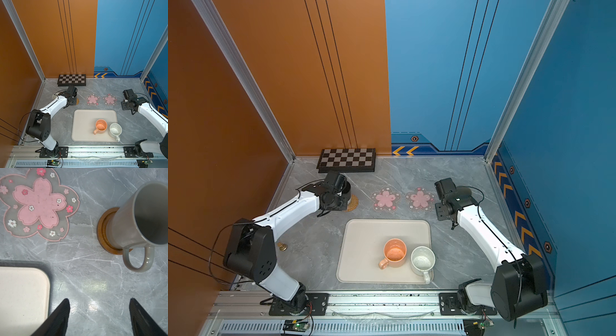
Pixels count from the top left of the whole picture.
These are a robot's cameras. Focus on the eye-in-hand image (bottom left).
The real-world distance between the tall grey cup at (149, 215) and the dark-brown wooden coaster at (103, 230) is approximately 9.8 cm.
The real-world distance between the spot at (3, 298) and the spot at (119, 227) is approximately 24.6 cm.
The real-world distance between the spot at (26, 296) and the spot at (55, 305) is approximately 5.8 cm.
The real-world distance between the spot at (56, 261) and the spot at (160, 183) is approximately 21.9 cm.
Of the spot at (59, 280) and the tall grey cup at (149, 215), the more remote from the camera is the spot at (59, 280).
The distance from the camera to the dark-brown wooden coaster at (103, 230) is 21.5 cm.
